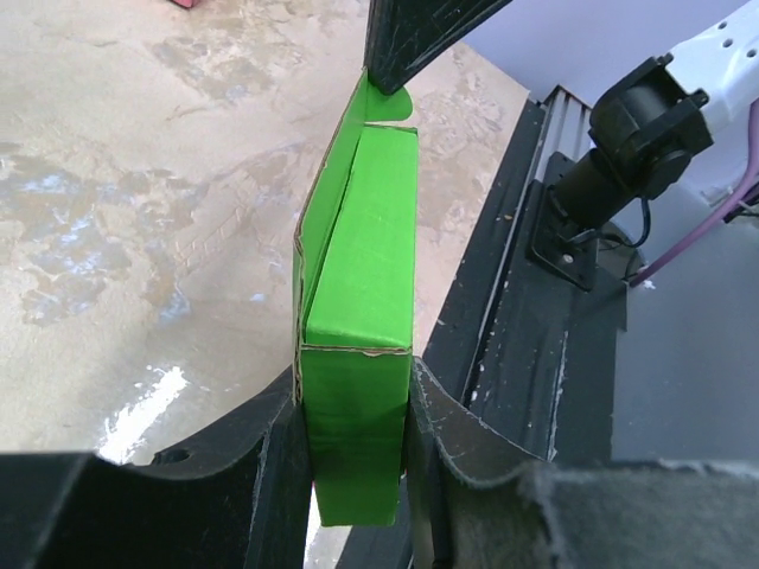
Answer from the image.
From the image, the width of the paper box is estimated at 27 millimetres.
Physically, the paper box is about 149 millimetres in length.
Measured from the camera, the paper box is 109 millimetres away.
